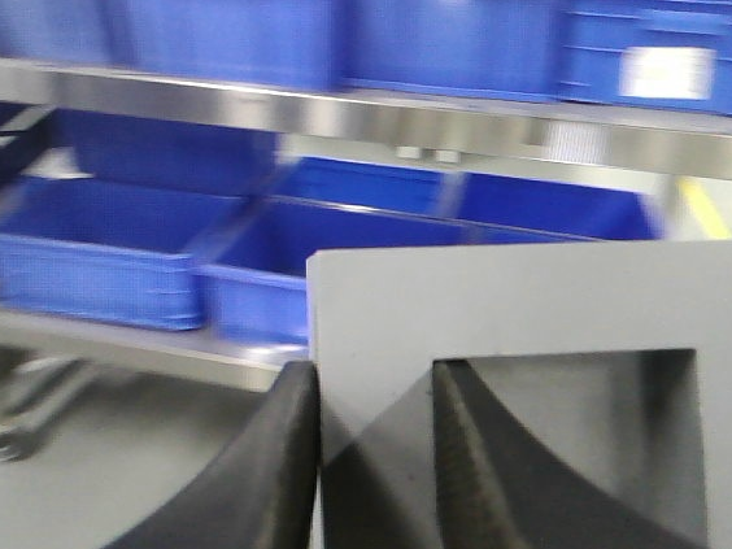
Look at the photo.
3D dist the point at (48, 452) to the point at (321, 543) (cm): 157.2
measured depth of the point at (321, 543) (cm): 12.5
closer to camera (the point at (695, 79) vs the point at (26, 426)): point at (695, 79)
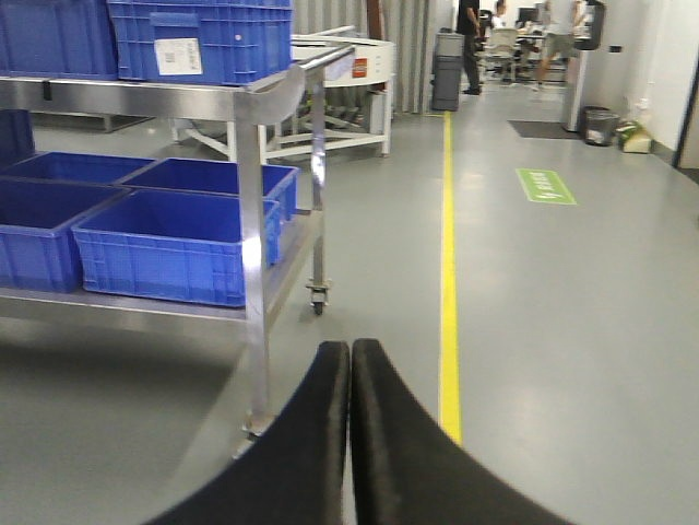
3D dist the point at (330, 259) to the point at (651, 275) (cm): 144.2
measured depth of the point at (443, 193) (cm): 341.1
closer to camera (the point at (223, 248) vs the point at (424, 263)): point at (223, 248)
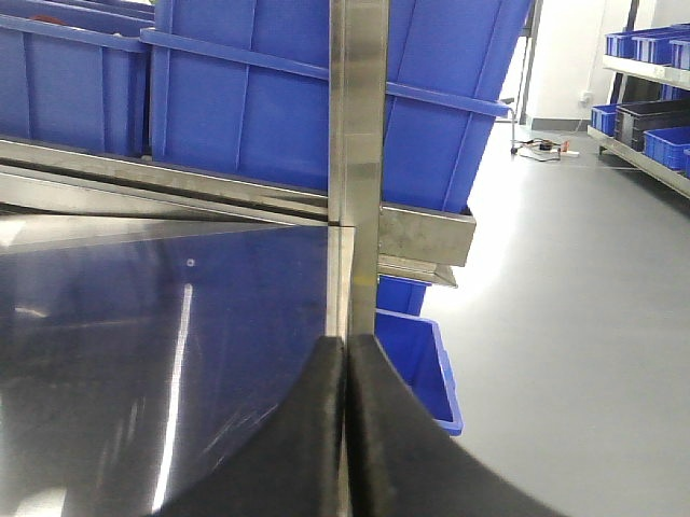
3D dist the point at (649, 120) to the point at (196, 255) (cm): 381.4
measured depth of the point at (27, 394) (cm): 35.5
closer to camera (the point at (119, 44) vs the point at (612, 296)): point at (119, 44)
